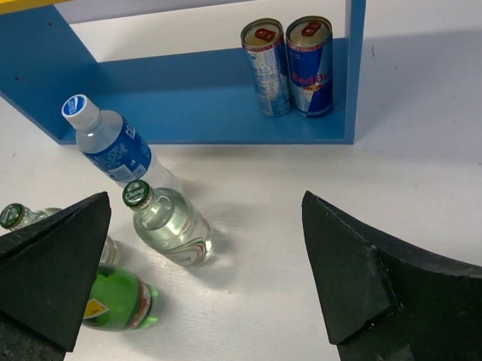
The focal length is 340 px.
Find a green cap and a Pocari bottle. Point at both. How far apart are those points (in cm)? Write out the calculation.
Green cap: at (136, 192), depth ≈ 30.5 cm
Pocari bottle: at (107, 139), depth ≈ 35.4 cm
Gap across the image ≈ 6.7 cm
Depth gap = 35.4 - 30.5 = 4.9 cm
Straight-line distance = √(gap across the image² + depth gap²) = √(6.7² + 4.9²) = 8.3 cm
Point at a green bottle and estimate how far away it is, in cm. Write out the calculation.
Pixel: (122, 300)
Opposite edges: (118, 329), (130, 272)
Size in pixels = √((130 - 118)² + (329 - 272)²) = 58 px
Physical size ≈ 6.0 cm
Distance from the camera = focal length · physical size / size in pixels = 340 · 6.0 / 58 = 35.2 cm
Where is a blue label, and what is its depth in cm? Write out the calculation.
Pixel: (124, 160)
Opposite edges: (104, 171), (142, 139)
Size in pixels = √((142 - 104)² + (171 - 139)²) = 50 px
Physical size ≈ 5.6 cm
Distance from the camera = focal length · physical size / size in pixels = 340 · 5.6 / 50 = 38.1 cm
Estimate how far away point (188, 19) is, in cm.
70.1
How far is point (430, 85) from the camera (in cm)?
46.2
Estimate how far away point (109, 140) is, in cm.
35.5
